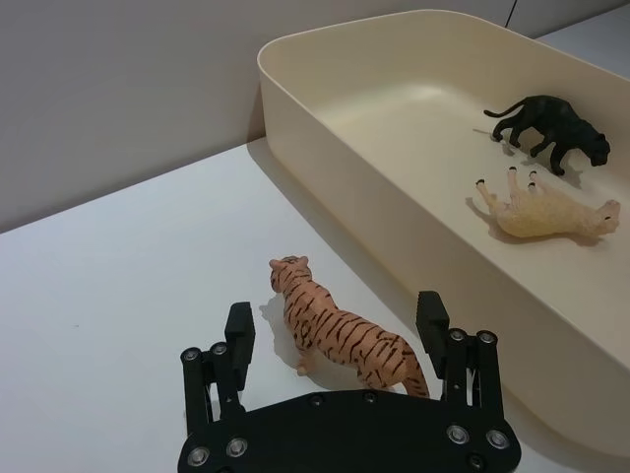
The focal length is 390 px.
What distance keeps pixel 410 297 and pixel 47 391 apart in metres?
0.205

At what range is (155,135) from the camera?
28.0cm

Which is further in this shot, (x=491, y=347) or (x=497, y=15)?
(x=497, y=15)

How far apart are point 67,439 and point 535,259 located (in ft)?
0.976

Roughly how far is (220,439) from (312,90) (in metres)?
0.296

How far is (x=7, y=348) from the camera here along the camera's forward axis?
0.200 m

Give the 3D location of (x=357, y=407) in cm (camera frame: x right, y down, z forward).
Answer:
(1.2, 5.3, 11.7)

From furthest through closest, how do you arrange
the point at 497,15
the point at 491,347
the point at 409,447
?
the point at 497,15
the point at 491,347
the point at 409,447

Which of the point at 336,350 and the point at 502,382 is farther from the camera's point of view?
the point at 502,382

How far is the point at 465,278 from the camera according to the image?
18.7 cm

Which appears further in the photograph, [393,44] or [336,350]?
[393,44]

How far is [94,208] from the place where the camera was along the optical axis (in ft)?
0.894

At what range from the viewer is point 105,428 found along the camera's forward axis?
0.593ft

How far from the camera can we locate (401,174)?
326 millimetres

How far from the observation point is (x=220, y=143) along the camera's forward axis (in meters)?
0.325

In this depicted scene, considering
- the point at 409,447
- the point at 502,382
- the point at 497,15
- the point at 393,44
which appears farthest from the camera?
the point at 497,15

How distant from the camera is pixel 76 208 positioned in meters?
0.271

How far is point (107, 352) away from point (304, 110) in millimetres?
177

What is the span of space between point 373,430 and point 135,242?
8.08 inches

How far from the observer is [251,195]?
29.9 cm

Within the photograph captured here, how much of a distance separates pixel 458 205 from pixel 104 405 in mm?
268

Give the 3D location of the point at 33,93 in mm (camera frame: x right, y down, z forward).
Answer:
(-158, -77, 215)

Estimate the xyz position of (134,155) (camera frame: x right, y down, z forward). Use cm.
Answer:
(-13.1, -5.4, 27.8)
